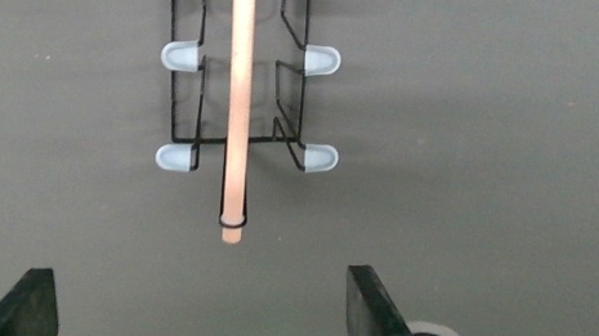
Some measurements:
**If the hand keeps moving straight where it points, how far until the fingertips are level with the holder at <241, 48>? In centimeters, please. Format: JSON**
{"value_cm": 16.4}

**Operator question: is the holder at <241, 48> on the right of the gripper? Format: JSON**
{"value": true}

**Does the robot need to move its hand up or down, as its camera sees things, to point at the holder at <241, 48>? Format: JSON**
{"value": "up"}

